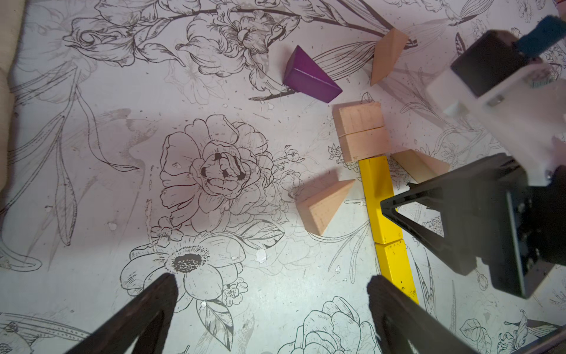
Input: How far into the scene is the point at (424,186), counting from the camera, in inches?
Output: It's about 6.4 inches away.
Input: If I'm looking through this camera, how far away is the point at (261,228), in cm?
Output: About 19.6 centimetres from the camera.
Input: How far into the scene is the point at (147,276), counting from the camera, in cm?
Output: 16.4 centimetres.
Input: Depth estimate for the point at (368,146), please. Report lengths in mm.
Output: About 229 millimetres from the camera.
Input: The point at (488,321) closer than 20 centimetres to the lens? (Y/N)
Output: N
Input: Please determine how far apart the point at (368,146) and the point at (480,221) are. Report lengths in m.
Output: approx 0.119 metres
